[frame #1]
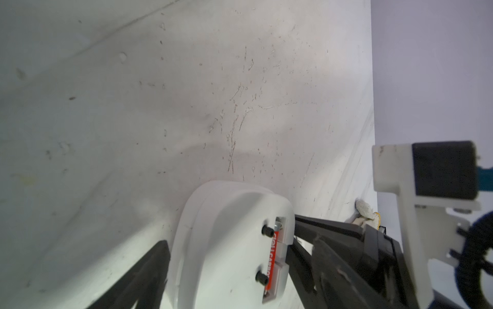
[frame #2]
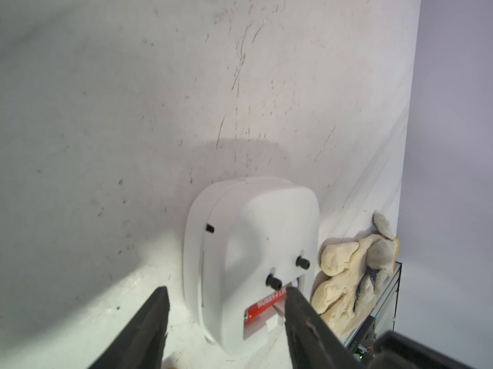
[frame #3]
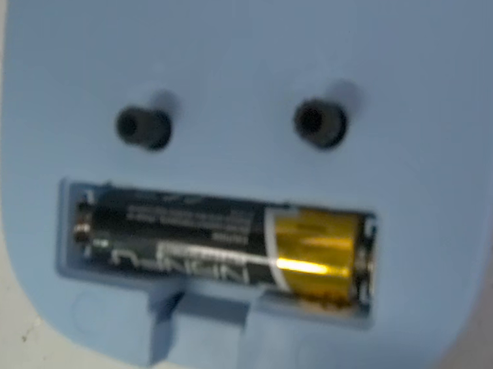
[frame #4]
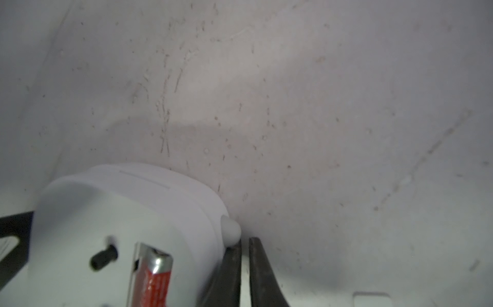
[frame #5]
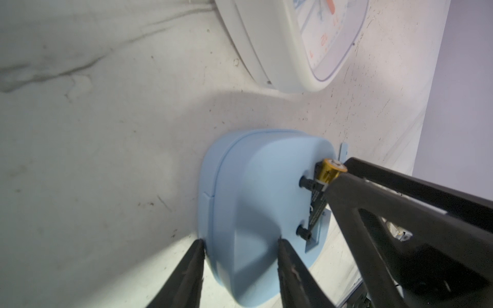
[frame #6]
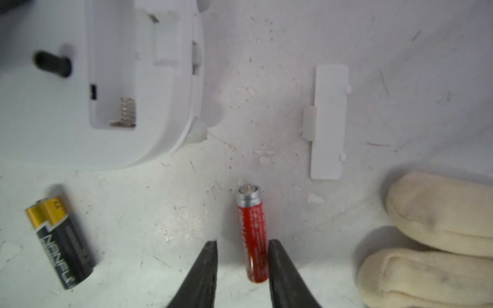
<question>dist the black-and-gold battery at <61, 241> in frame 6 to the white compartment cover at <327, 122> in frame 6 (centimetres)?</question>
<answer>16.2 centimetres</answer>
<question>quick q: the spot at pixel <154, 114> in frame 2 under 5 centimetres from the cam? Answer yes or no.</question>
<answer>no</answer>
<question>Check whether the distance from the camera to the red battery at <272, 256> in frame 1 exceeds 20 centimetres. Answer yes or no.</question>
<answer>no</answer>
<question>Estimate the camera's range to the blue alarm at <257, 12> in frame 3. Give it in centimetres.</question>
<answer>7.0 centimetres</answer>
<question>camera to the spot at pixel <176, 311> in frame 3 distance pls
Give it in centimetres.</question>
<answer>8.0 centimetres</answer>
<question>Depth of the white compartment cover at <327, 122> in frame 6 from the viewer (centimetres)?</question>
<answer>10.0 centimetres</answer>
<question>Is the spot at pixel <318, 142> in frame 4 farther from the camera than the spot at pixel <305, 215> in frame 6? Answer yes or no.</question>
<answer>no</answer>
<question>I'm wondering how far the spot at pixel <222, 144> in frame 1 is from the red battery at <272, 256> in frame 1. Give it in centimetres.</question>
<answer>9.1 centimetres</answer>
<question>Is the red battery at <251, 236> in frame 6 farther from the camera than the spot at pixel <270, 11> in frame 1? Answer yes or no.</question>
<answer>no</answer>
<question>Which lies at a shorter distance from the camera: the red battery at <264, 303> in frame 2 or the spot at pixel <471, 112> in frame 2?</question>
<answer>the red battery at <264, 303> in frame 2</answer>
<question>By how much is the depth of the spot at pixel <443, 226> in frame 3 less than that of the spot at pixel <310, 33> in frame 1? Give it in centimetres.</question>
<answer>17.5 centimetres</answer>
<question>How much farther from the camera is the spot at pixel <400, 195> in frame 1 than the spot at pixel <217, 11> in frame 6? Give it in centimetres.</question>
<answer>2.1 centimetres</answer>
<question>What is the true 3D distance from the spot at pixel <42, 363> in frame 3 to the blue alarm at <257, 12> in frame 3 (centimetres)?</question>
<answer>11.9 centimetres</answer>
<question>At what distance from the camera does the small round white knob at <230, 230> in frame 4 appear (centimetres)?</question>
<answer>8.9 centimetres</answer>
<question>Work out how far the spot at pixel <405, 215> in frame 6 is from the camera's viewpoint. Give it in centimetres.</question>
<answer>9.3 centimetres</answer>
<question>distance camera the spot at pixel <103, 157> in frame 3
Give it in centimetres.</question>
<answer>8.1 centimetres</answer>
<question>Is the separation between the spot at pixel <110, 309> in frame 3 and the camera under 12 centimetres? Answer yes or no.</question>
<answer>yes</answer>
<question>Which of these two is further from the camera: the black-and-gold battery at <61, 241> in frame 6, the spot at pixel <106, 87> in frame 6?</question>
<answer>the black-and-gold battery at <61, 241> in frame 6</answer>
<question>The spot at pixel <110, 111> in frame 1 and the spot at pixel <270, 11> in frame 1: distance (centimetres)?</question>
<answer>17.7 centimetres</answer>
